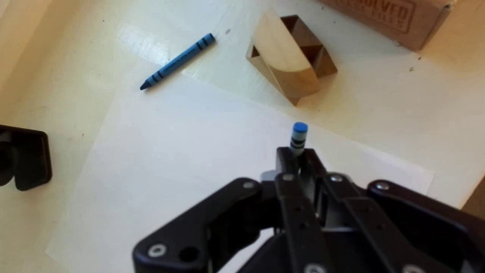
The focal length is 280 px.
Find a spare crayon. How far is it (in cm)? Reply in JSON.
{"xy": [178, 62], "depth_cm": 25.5}
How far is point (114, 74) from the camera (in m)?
0.285
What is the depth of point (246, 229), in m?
0.122
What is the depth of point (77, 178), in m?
0.281
